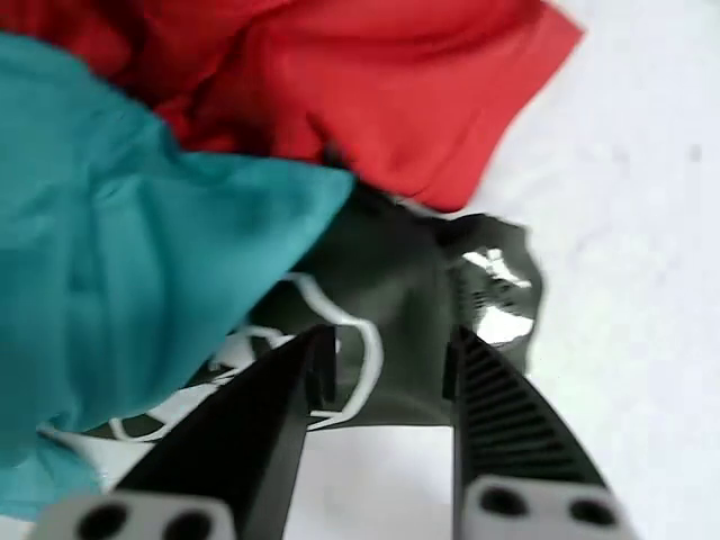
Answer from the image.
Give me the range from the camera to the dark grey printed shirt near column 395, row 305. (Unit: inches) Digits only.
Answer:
6.1
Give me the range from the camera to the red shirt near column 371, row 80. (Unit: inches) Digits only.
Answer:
5.5
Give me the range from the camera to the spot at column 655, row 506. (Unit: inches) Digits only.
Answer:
9.9
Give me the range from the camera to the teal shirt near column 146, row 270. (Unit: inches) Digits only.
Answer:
5.9
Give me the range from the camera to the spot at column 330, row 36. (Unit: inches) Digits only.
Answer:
5.4
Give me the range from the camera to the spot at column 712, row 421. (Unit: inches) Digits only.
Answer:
9.0
